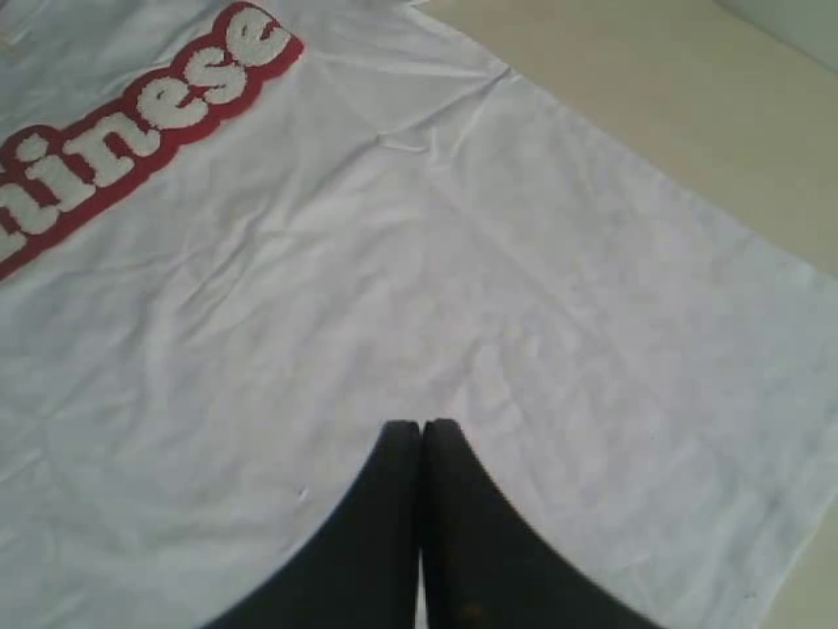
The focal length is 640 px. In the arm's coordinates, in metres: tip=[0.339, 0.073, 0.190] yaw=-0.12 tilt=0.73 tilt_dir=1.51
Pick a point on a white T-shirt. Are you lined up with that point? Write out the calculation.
White T-shirt: pixel (316, 229)
Where the gripper would land, going straight down: (430, 513)
Gap right in the picture ~ -0.070 m
Gap up in the picture ~ 0.159 m
Picture right, in the arm's axes = (cos(yaw), sin(yaw)) = (cos(-0.12), sin(-0.12)) = (0.993, -0.120)
Picture up, in the arm's axes = (-sin(yaw), cos(yaw)) = (0.120, 0.993)
Move = gap right * picture right + gap up * picture up = -0.070 * (0.993, -0.120) + 0.159 * (0.120, 0.993) = (-0.050, 0.166) m
New position = tip + move = (0.339, 0.073) + (-0.050, 0.166) = (0.289, 0.239) m
Length of the move = sqrt((-0.050)**2 + 0.166**2) = 0.173 m
Lined up (within 0.02 m)? 0.173 >= 0.02, so no
